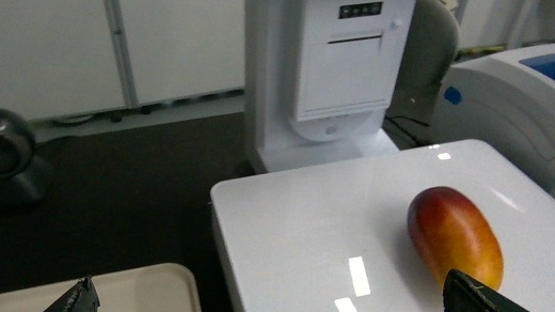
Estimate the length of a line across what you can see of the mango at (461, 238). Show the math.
Actual size ≈ 6.1 cm
Endpoints: (422, 261), (488, 224)
Size in pixels = √((488 − 422)² + (261 − 224)²) = 76 px
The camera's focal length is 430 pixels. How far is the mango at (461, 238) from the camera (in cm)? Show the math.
Depth = focal length × actual size / size in pixels = 430 × 6.1 / 76 = 34.5 cm
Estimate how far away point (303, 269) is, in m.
0.39
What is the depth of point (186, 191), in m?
0.61
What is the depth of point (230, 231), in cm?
43.2
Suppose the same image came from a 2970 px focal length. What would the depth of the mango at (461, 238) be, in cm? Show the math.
Depth = focal length × actual size / size in pixels = 2970 × 6.1 / 76 = 238.4 cm
